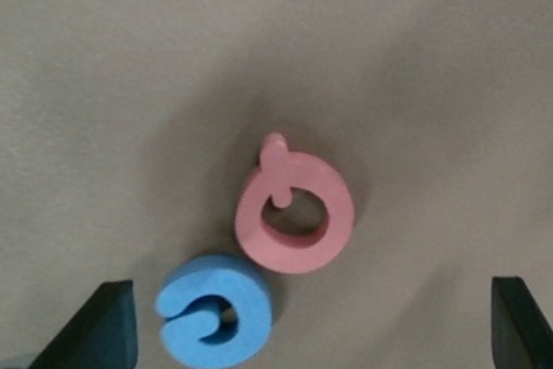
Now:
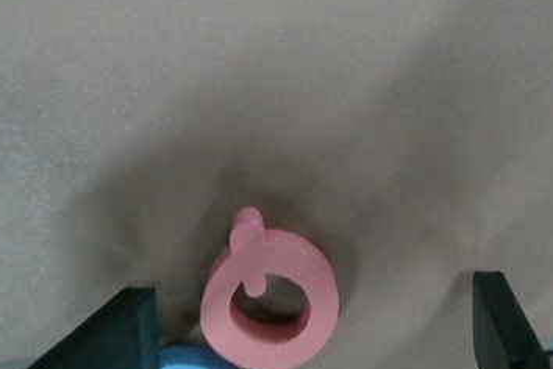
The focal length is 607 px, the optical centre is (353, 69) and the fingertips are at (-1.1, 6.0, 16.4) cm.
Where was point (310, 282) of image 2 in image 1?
[329, 196]
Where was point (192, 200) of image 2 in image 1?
[226, 130]
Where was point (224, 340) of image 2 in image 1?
[255, 245]
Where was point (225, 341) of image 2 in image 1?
[256, 246]
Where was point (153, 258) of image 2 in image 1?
[193, 182]
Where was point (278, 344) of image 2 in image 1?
[302, 249]
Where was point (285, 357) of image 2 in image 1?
[307, 260]
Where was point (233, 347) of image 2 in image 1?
[263, 251]
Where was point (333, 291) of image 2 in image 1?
[349, 203]
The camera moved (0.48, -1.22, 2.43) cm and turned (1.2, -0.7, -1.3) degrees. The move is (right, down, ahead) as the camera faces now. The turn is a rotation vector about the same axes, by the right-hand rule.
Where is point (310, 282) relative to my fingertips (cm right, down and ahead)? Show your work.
In image 1: (329, 196)
Lens distortion: small
Without the rotation = (329, 196) rotated by (-1.2, 0.7, 1.3) degrees = (333, 209)
Disparity in y = 209 - 282 = -73 px
Pixels from centre = 209 - 69 = 140 px
Depth = (focal length · move down - pixels from centre · move ahead) / disparity = (607 · (-1.22) - 140 · 2.43) / (-73) = (-740.54 - 340.2) / (-73) = -1080.74 / (-73) = 14.8 cm
Right of the camera = (x - centre x) · depth / focal length = (310 - 353) · 14.8 / 607 = -1.0 cm
Down from the camera = (y - centre y) · depth / focal length = (282 - 69) · 14.8 / 607 = 5.2 cm
Offset = (right, down, depth) - fingertips = (-1.0, 5.2, 14.8) - (-1.1, 6.0, 16.4) = (0.1, -0.8, -1.6) cm
Would the fingertips close on that exact spot? yes
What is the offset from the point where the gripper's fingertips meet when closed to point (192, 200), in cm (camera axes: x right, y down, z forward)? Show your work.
In image 1: (226, 130)
Lens distortion: small
Without the rotation = (226, 130) rotated by (-1.2, 0.7, 1.3) degrees = (232, 140)
Disparity in y = 140 - 200 = -60 px
Pixels from centre = 140 - 69 = 71 px
Depth = (focal length · move down - pixels from centre · move ahead) / disparity = (607 · (-1.22) - 71 · 2.43) / (-60) = (-740.54 - 172.53) / (-60) = -913.07 / (-60) = 15.2 cm
Right of the camera = (x - centre x) · depth / focal length = (192 - 353) · 15.2 / 607 = -4.0 cm
Down from the camera = (y - centre y) · depth / focal length = (200 - 69) · 15.2 / 607 = 3.3 cm
Offset = (right, down, depth) - fingertips = (-4.0, 3.3, 15.2) - (-1.1, 6.0, 16.4) = (-2.9, -2.7, -1.2) cm
Would the fingertips close on that exact spot? no
